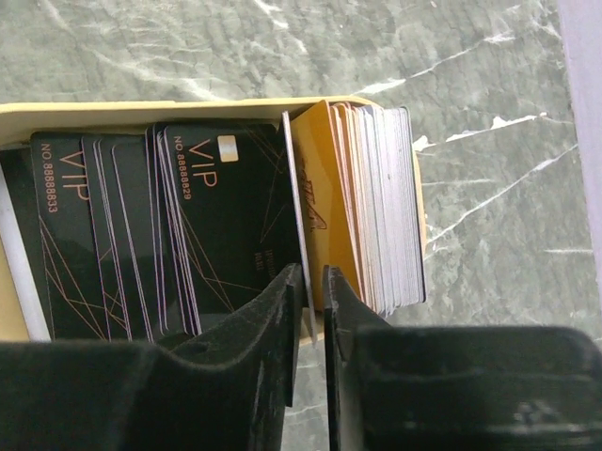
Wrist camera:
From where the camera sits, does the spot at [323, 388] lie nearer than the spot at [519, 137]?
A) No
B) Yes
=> B) Yes
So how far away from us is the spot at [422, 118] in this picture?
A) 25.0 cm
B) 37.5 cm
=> A) 25.0 cm
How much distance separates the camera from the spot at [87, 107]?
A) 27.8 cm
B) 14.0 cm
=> B) 14.0 cm
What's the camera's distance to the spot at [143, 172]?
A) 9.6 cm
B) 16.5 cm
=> B) 16.5 cm
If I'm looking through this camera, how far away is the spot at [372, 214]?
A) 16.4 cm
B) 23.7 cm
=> A) 16.4 cm
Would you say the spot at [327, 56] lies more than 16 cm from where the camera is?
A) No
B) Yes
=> B) Yes
